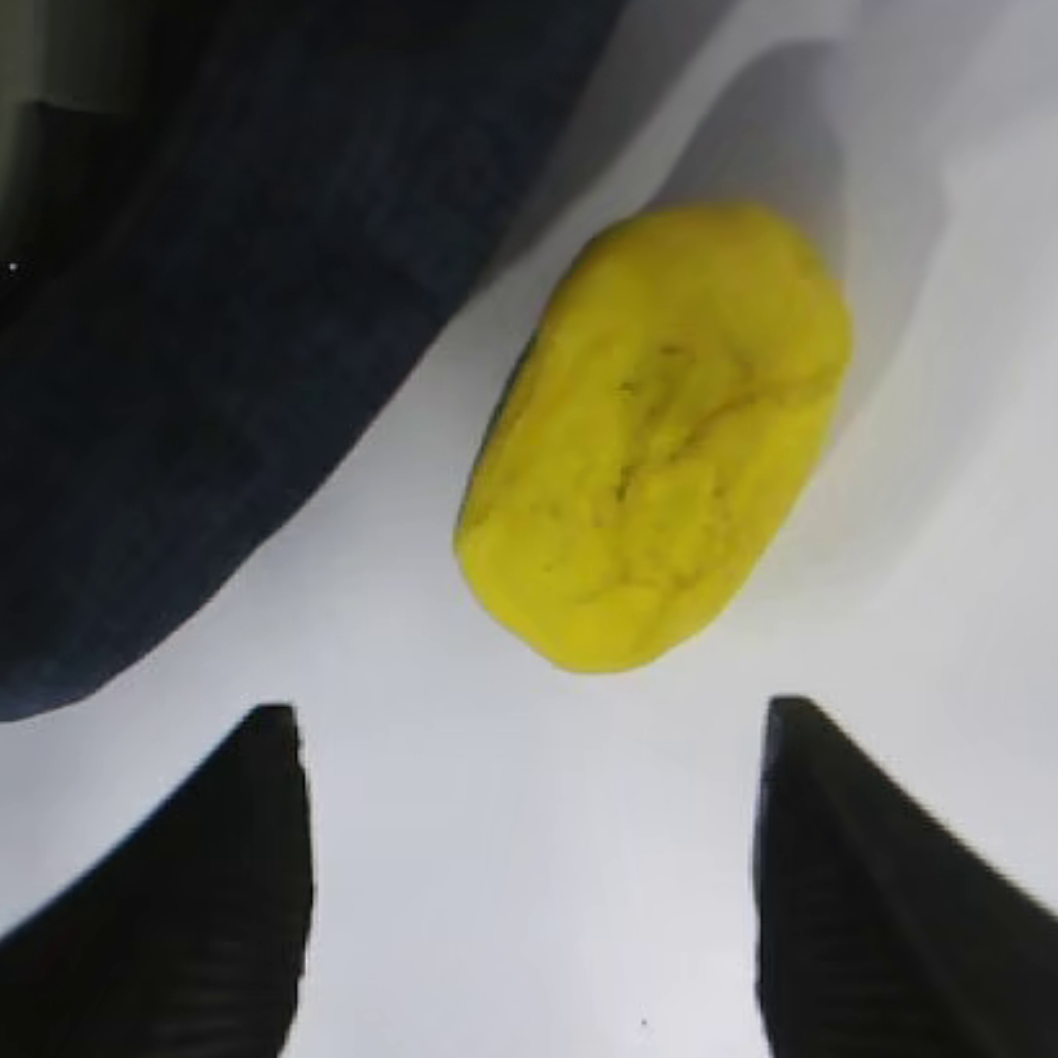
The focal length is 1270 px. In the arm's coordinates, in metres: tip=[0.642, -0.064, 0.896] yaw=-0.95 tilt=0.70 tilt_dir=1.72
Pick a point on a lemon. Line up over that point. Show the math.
Lemon: pixel (660, 433)
Going straight down, the gripper lands at: (923, 600)
Error right in the image: about -0.028 m
Error up in the image: about 0.030 m
Image right, in the arm's axes = (cos(yaw), sin(yaw)) = (cos(-0.95), sin(-0.95)) = (0.582, -0.813)
Image up, in the arm's axes = (-sin(yaw), cos(yaw)) = (0.813, 0.582)
Move = error right * image right + error up * image up = -0.028 * (0.582, -0.813) + 0.030 * (0.813, 0.582) = (0.008, 0.040) m
New position = tip + move = (0.642, -0.064) + (0.008, 0.040) = (0.650, -0.024) m
Length of the move = sqrt(0.008^2 + 0.040^2) = 0.041 m
Already lined up (within 0.02 m)? 0.041 >= 0.02, so no
